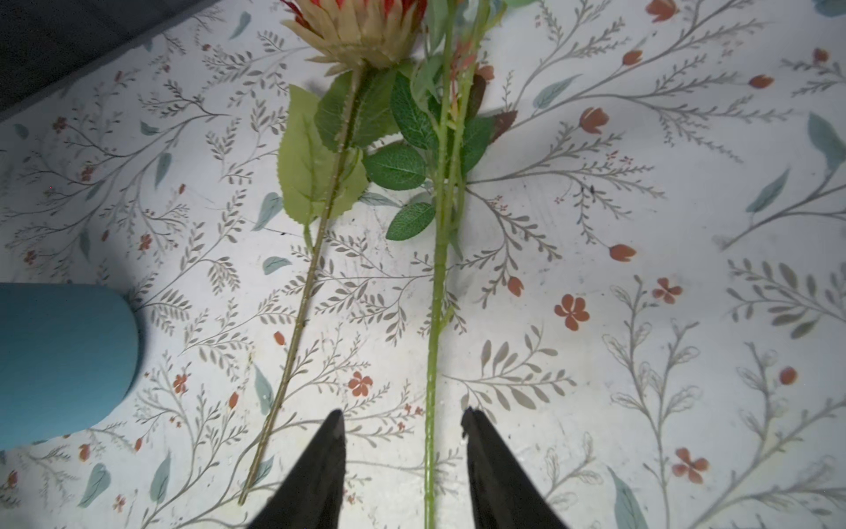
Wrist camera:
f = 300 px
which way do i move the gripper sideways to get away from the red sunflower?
Right.

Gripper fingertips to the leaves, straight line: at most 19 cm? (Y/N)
Y.

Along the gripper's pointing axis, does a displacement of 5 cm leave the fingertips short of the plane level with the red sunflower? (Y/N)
Y.

